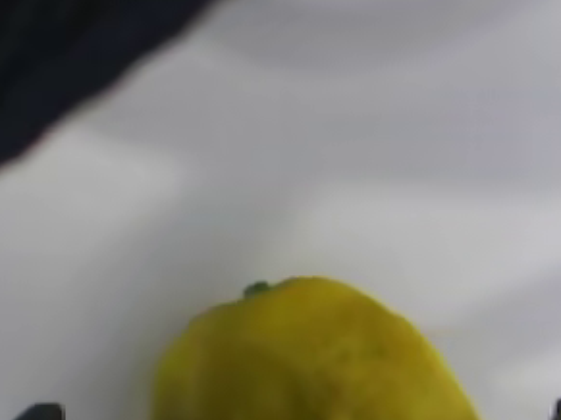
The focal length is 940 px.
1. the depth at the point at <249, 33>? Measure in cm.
17.5
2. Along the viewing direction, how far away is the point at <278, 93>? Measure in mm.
174
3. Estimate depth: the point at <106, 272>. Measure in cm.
16.0
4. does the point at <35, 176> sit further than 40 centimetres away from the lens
no
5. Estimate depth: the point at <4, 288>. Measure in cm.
15.6
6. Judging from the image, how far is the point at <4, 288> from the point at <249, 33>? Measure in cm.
6.3
